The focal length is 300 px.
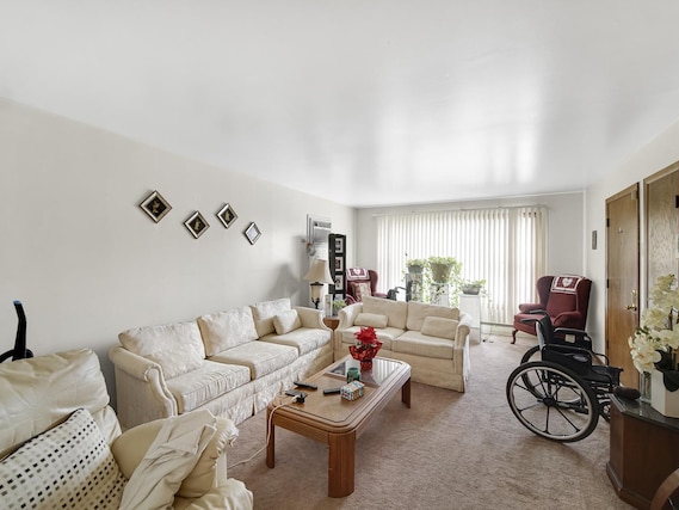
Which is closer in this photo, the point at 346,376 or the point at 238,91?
the point at 238,91

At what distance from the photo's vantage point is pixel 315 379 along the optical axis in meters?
2.59

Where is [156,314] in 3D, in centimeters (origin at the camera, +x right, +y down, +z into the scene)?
(-177, 58, 297)

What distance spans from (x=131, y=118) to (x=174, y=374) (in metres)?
2.05

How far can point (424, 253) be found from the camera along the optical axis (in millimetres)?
6207

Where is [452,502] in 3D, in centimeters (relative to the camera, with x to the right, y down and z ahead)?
(67, 146, 177)

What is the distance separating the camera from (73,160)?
2403 mm

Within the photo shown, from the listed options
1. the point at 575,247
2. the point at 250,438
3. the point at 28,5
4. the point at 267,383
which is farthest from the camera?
the point at 575,247

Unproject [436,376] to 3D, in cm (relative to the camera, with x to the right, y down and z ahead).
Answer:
(106, 133, 330)

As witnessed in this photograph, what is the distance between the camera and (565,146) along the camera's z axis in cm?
289

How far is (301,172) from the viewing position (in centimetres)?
388

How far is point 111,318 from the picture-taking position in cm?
262

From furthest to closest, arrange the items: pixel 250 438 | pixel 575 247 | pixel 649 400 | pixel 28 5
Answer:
pixel 575 247
pixel 250 438
pixel 649 400
pixel 28 5

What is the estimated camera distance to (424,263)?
19.2 feet

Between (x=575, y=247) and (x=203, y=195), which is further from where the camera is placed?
(x=575, y=247)

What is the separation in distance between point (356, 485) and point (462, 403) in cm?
152

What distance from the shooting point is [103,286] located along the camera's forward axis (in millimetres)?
2571

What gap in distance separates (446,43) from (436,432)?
2.68 m

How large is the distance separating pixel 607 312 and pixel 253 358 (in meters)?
4.15

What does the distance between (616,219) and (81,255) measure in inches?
212

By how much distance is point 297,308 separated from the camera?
4.23 metres

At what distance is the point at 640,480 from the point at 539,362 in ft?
2.73

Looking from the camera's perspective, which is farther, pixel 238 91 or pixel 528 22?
pixel 238 91
